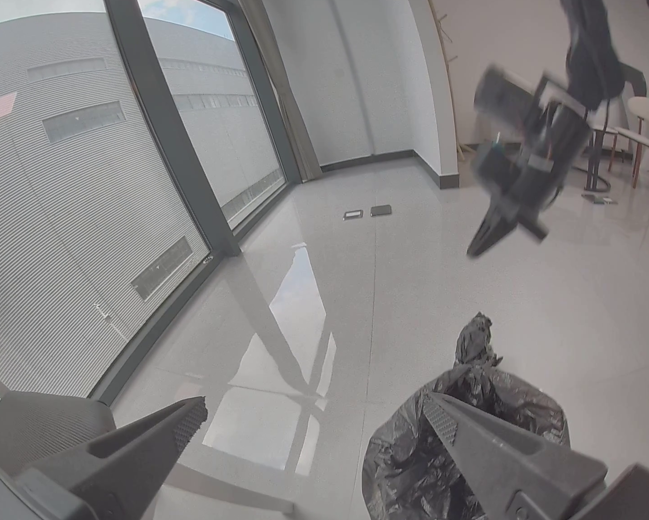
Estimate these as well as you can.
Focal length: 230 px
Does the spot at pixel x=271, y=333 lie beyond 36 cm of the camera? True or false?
True
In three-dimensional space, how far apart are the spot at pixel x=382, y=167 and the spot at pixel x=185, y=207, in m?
Roughly 1.937 m
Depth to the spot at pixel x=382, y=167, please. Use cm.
Roughly 236.6 cm
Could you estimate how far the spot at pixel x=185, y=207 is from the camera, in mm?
Roughly 1185 mm
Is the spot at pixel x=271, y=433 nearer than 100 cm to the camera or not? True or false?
True
